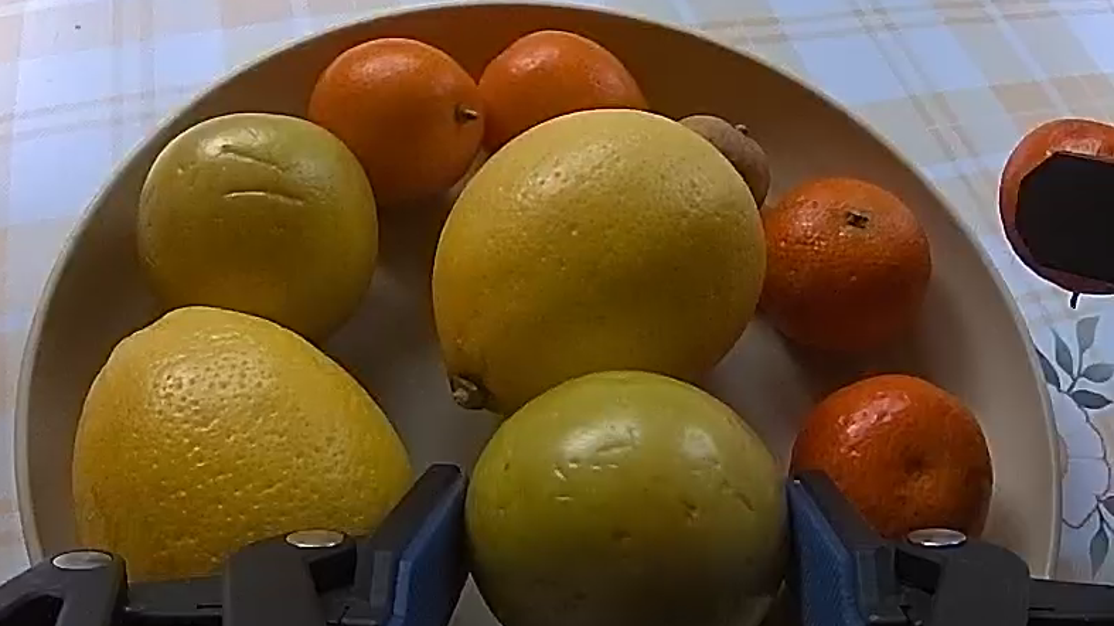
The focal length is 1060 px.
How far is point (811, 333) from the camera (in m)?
0.214
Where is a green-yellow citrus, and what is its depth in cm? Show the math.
Location: (626, 524)
Endpoints: (466, 527), (787, 527)
Size in the image = 787 - 466 = 321 px
Physical size ≈ 4.1 cm
Depth = focal length × physical size / size in the image = 1060 × 4.1 / 321 = 13.5 cm
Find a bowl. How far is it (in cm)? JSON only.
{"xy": [1032, 401], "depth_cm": 20.3}
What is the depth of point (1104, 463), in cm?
22.6
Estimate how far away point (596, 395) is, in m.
0.136
